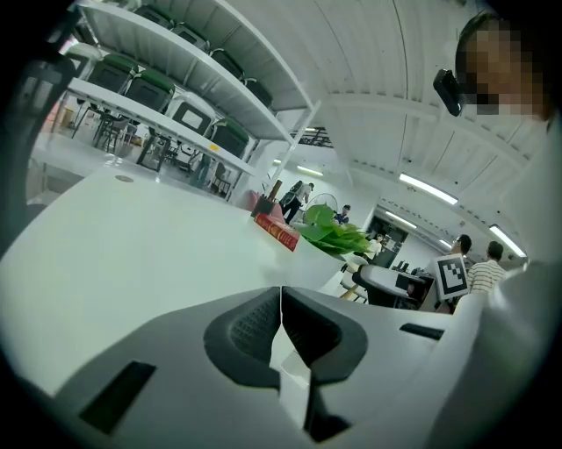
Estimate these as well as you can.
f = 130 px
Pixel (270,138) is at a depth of 1.30 meters.
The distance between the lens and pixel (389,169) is 2.69 meters.
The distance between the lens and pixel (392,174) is 2.76 meters.
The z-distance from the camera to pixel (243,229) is 0.46 meters.
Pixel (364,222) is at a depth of 4.04 meters.
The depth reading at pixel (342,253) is 0.25 meters.
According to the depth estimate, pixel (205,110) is 0.67 meters from the camera.
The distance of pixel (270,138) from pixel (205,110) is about 0.76 meters.
